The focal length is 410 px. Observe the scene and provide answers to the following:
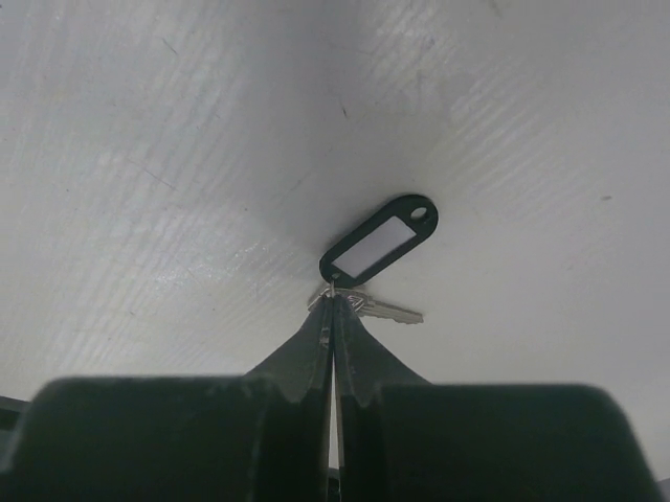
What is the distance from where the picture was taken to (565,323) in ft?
0.656

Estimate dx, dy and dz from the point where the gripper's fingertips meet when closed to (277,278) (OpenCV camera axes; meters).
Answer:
(-0.022, -0.009, 0.013)

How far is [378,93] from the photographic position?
0.367 feet

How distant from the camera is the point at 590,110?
120 mm

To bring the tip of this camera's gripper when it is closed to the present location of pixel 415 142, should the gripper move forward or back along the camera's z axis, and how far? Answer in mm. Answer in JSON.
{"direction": "back", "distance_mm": 26}

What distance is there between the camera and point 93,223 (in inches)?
5.35

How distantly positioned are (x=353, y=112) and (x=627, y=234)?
0.122 meters

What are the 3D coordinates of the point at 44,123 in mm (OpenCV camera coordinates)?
(-80, -36, 111)

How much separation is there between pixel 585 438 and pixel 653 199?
6.12 inches

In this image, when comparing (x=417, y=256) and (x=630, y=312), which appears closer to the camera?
(x=417, y=256)

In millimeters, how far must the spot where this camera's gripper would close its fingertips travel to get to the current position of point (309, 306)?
28

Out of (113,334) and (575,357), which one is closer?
(113,334)

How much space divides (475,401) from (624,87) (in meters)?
0.125

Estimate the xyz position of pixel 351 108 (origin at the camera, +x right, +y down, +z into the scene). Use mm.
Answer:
(4, -42, 114)

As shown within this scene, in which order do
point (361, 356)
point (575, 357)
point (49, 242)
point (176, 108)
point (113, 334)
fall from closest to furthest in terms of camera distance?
point (361, 356) < point (176, 108) < point (49, 242) < point (113, 334) < point (575, 357)

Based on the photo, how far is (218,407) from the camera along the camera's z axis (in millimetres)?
32

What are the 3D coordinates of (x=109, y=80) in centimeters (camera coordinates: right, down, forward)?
(-5.8, -4.5, 10.4)

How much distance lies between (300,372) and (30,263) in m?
0.125

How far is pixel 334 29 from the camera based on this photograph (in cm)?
10.0

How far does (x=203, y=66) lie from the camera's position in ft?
0.339

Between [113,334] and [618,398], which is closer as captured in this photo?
[113,334]

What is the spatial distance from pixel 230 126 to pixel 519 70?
81mm

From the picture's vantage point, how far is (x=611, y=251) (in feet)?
0.541

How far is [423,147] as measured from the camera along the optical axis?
125 mm

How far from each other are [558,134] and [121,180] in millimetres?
135

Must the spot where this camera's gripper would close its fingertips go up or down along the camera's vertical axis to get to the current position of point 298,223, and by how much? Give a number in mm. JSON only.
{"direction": "up", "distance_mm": 29}

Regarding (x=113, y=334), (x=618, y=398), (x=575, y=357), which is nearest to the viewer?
(x=113, y=334)
